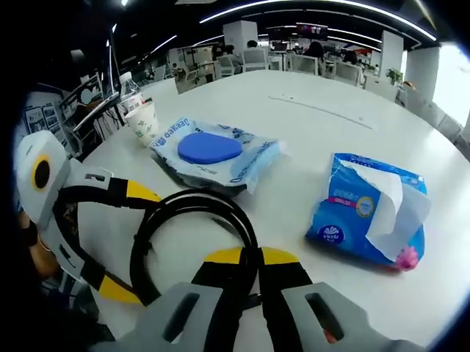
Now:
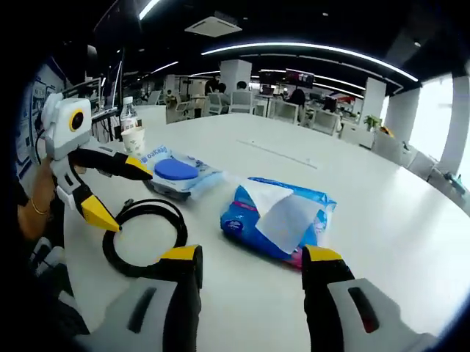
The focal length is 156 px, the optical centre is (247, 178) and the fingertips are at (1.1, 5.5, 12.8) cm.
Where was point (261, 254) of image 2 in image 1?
[355, 260]
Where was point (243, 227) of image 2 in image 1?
[344, 236]
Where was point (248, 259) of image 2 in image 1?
[340, 270]
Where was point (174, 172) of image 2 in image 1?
[207, 152]
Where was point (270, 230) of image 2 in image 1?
[380, 236]
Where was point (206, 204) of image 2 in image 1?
[268, 194]
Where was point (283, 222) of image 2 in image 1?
[393, 224]
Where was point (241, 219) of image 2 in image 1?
[338, 223]
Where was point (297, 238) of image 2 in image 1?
[403, 241]
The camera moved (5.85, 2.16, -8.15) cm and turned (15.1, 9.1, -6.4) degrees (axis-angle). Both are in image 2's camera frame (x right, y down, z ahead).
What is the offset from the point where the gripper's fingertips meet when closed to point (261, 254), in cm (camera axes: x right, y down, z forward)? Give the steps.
Match in image 1: (355, 260)
Lens distortion: too large to triangulate
Estimated depth ≈ 17.7 cm
Right of the camera ≈ 1.6 cm
Down from the camera ≈ 9.4 cm
From the fingertips = (right, down, depth) - fingertips = (1.6, 9.4, 17.7) - (1.1, 5.5, 12.8) = (0.5, 3.9, 4.9) cm
Between the fingers? no
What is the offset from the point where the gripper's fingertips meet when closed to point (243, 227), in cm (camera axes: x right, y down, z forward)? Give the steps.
Match in image 1: (344, 236)
Lens distortion: too large to triangulate
Estimated depth ≈ 17.4 cm
Right of the camera ≈ -0.5 cm
Down from the camera ≈ 5.7 cm
From the fingertips = (right, down, depth) - fingertips = (-0.5, 5.7, 17.4) - (1.1, 5.5, 12.8) = (-1.6, 0.2, 4.6) cm
Between the fingers? no
